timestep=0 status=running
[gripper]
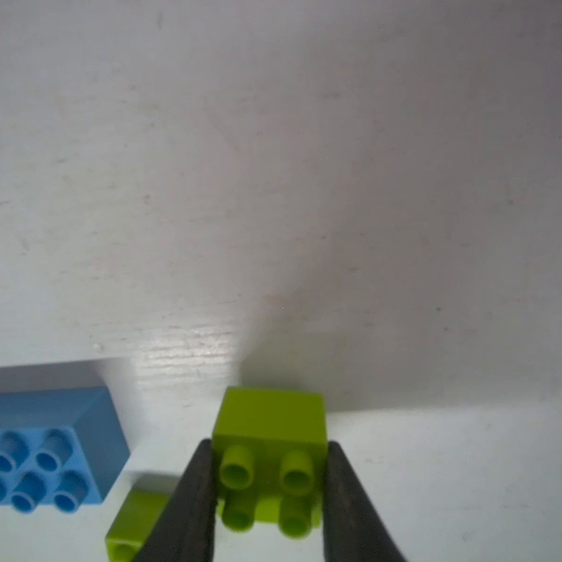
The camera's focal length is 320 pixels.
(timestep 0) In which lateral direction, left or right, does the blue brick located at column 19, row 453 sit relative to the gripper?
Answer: Left
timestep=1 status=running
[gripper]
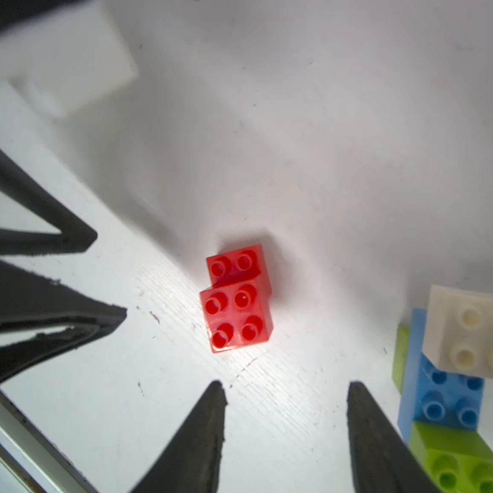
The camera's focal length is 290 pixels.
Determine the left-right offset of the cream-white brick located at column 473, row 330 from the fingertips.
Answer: Right by 79 millimeters
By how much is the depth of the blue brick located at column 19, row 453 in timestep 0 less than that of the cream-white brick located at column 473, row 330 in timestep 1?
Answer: 20 millimeters
